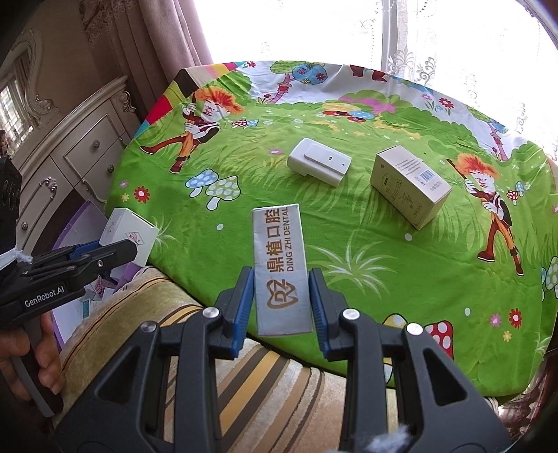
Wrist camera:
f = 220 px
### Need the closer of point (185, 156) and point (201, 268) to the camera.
point (201, 268)

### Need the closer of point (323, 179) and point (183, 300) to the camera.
point (183, 300)

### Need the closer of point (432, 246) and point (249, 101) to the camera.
point (432, 246)

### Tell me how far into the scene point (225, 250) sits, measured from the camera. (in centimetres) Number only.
23.9

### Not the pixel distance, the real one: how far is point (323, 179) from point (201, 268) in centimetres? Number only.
19.1

